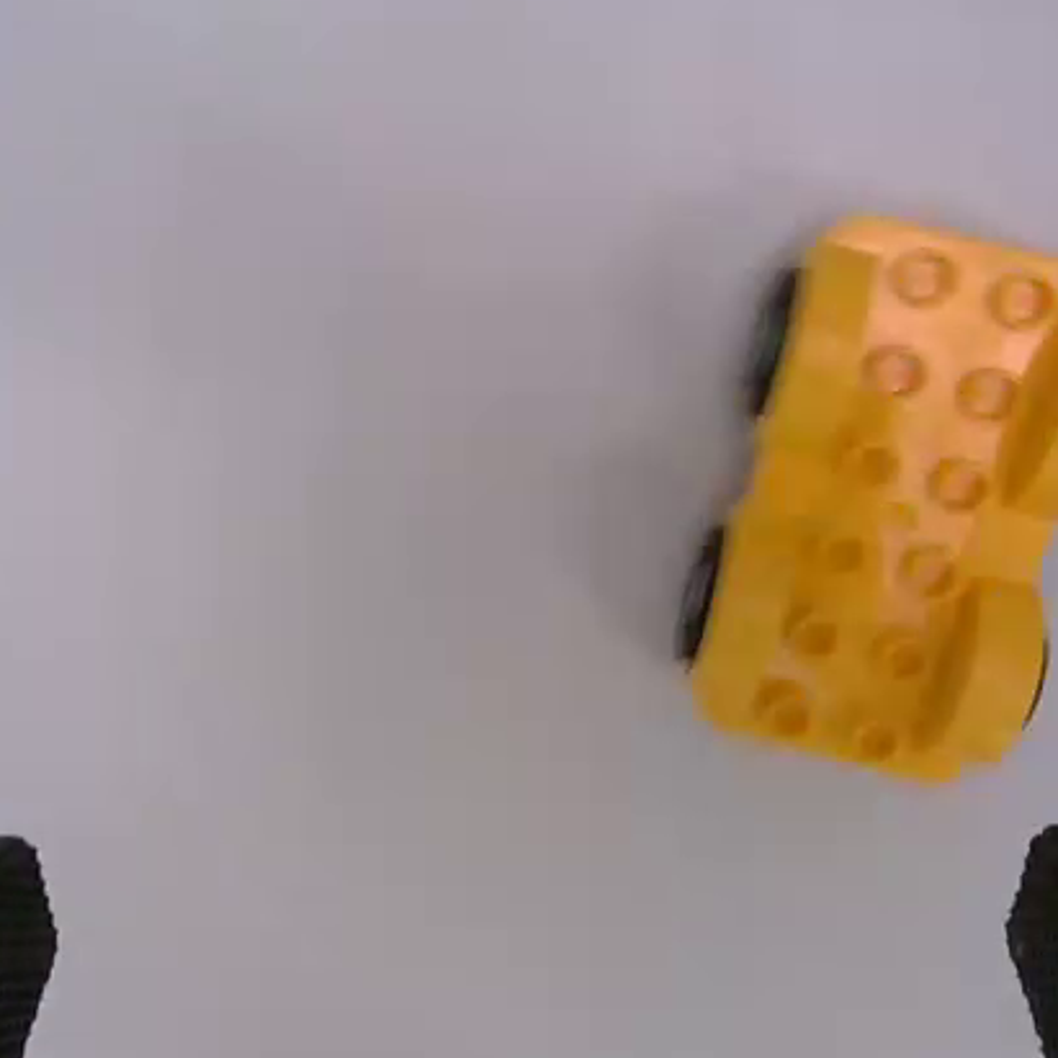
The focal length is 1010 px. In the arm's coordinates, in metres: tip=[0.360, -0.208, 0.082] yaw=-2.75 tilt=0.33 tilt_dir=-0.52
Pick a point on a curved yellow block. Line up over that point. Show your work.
Curved yellow block: pixel (956, 405)
Where the gripper would land: (647, 592)
Gap right in the image ≈ 0.052 m
Gap up in the image ≈ 0.039 m
Image right, in the arm's axes = (cos(yaw), sin(yaw)) = (cos(-2.75), sin(-2.75)) = (-0.924, -0.382)
Image up, in the arm's axes = (-sin(yaw), cos(yaw)) = (0.382, -0.924)
Move = gap right * image right + gap up * image up = 0.052 * (-0.924, -0.382) + 0.039 * (0.382, -0.924) = (-0.033, -0.056) m
Target = tip + move = (0.360, -0.208) + (-0.033, -0.056) = (0.327, -0.264) m
Length of the move = sqrt((-0.033)^2 + (-0.056)^2) = 0.065 m
Lined up already (within 0.02 m)? 0.065 >= 0.02, so no
